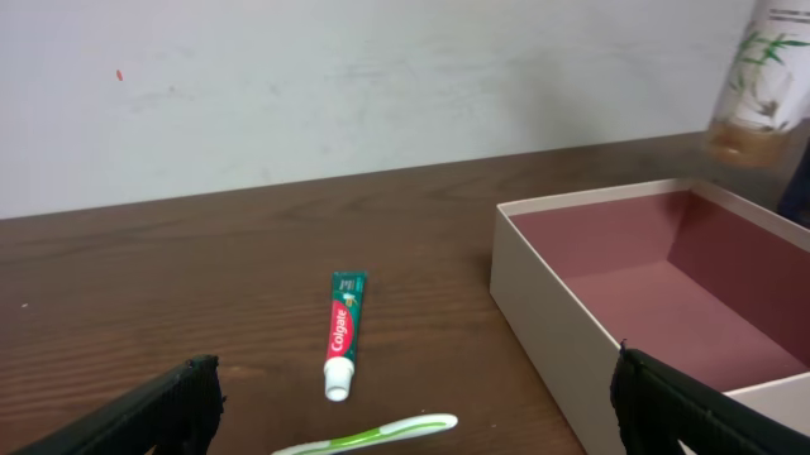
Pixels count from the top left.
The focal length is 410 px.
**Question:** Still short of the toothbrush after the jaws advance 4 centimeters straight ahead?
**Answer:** Yep.

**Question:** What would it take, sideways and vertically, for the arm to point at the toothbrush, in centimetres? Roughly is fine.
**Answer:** right: 1, down: 15

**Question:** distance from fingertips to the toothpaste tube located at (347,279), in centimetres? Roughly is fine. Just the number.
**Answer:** 30

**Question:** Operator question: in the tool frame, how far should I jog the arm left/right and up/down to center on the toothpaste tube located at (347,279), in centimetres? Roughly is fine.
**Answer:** left: 6, down: 14

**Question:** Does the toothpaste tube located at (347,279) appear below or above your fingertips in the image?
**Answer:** Above.

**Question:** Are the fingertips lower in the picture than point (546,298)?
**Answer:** Yep.

